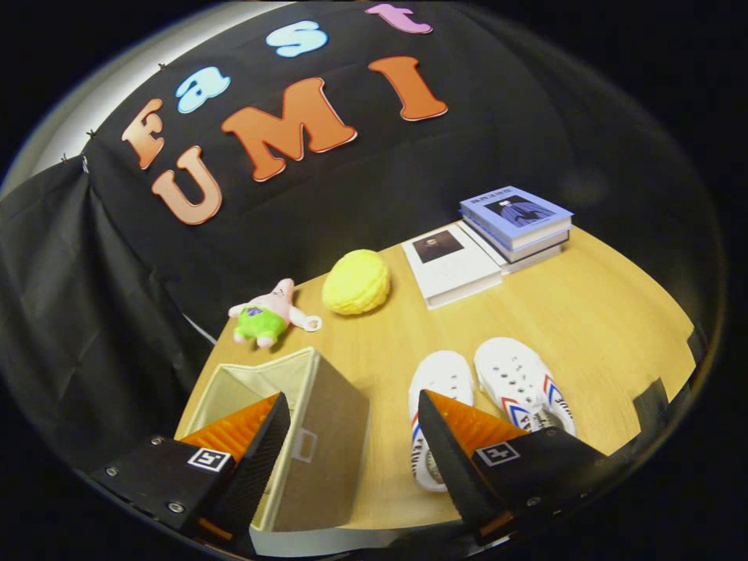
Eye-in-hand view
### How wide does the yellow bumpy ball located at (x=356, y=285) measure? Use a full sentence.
The physical width of the yellow bumpy ball located at (x=356, y=285) comes out to 13.1 centimetres.

